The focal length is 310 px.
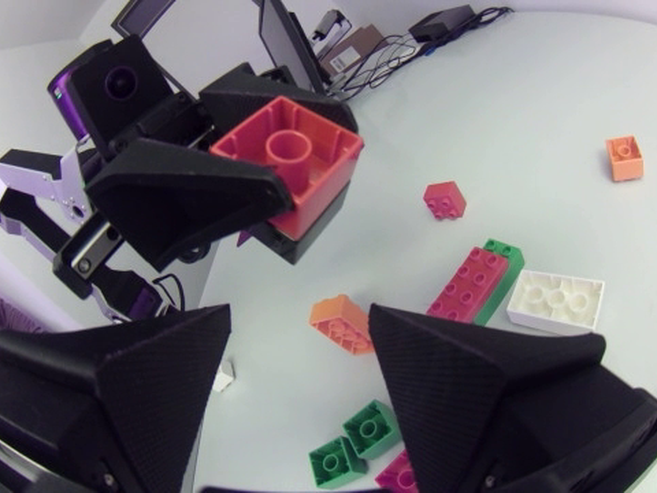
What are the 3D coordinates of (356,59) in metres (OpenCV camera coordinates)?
(0.213, -1.264, 1.843)

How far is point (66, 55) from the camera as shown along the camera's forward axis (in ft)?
5.171

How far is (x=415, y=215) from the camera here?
336 mm

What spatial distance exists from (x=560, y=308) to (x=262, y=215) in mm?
182

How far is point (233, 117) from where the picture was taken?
117 millimetres

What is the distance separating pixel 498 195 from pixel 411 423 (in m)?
0.248

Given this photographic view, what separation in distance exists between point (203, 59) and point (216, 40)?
0.685ft

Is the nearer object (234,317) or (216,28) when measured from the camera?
(234,317)

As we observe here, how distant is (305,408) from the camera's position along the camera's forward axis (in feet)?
0.845

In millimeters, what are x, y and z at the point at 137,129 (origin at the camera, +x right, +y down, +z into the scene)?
(-90, -55, 121)

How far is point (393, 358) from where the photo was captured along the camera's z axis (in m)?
0.102

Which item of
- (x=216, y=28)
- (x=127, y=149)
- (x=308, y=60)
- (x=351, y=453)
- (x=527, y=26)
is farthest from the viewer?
(x=216, y=28)

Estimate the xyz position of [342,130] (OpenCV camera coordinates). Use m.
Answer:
(0.005, -0.033, 0.086)

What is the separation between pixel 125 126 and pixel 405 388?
0.553ft

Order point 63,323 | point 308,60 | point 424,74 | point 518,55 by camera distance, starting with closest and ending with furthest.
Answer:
point 518,55 < point 424,74 < point 308,60 < point 63,323

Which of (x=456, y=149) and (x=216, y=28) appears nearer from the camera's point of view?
(x=456, y=149)

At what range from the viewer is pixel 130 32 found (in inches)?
75.06

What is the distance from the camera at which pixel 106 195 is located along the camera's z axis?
0.305ft

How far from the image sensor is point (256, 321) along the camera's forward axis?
16.39 inches

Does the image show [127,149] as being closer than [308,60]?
Yes

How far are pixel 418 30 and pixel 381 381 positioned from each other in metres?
0.953

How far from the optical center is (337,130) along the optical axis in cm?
8.7

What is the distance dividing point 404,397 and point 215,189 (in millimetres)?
87
